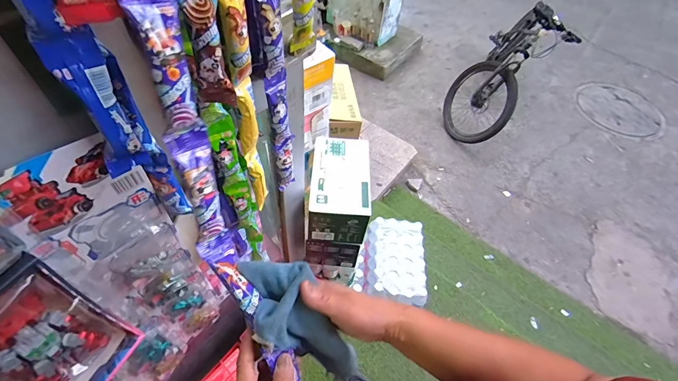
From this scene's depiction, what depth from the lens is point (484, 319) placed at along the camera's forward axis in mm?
1525

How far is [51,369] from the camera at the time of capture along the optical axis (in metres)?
0.281

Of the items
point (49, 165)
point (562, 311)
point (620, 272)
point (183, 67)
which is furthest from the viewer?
point (620, 272)

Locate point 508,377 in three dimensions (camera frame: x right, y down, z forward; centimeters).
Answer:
(17.4, 19.1, 34.0)

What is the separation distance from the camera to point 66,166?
0.327 metres

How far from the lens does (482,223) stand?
7.509ft

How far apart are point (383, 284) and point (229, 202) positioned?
93.1 cm

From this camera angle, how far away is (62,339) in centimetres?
28.0

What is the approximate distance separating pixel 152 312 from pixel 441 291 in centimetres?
129.8

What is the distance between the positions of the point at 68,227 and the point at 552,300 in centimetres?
236.1

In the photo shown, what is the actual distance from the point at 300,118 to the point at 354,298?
419mm

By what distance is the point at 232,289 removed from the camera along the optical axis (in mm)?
351

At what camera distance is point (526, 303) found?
1784 millimetres

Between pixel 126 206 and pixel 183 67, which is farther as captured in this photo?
pixel 126 206

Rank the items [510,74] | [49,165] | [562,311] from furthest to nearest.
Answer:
1. [510,74]
2. [562,311]
3. [49,165]

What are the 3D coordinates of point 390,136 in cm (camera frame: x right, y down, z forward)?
(37.9, -39.9, 245.2)

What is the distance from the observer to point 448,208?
2.326m

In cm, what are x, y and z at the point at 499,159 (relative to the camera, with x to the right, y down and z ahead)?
(129.3, -24.8, 267.7)

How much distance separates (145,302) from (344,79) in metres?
1.630

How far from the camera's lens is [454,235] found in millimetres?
2179

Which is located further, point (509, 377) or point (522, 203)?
point (522, 203)

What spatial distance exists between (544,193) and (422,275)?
1650 millimetres

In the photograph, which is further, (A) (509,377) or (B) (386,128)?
(B) (386,128)
